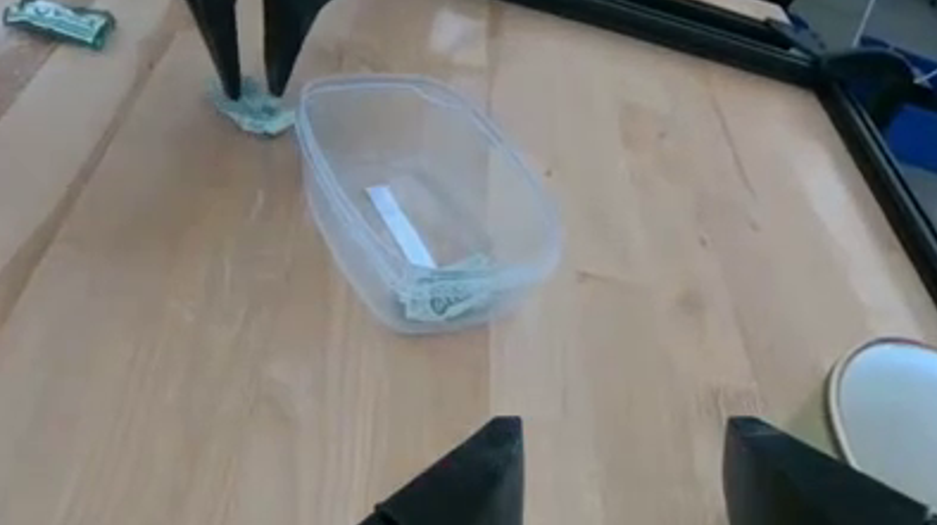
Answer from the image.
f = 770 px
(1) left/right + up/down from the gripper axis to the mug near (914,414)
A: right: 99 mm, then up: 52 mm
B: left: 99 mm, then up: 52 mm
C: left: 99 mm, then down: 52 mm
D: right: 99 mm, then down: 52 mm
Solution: D
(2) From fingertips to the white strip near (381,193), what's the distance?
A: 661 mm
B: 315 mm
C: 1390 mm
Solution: B
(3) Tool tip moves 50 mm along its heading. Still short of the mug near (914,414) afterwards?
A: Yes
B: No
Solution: A
